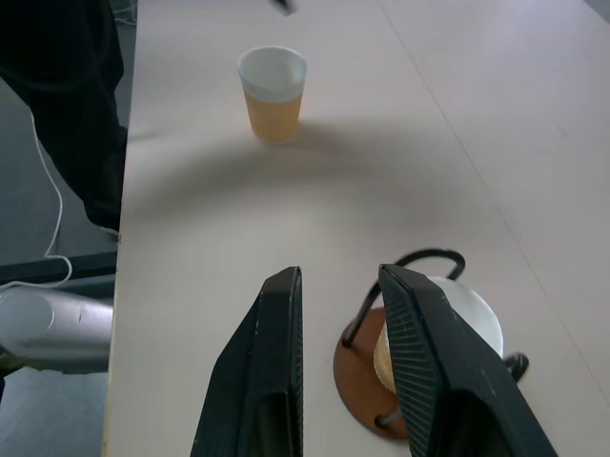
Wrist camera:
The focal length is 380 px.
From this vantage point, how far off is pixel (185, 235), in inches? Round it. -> That's 14 inches.
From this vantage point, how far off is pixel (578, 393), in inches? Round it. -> That's 12 inches.
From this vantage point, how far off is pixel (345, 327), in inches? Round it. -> That's 13 inches.
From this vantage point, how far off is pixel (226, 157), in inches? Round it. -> That's 16 inches.
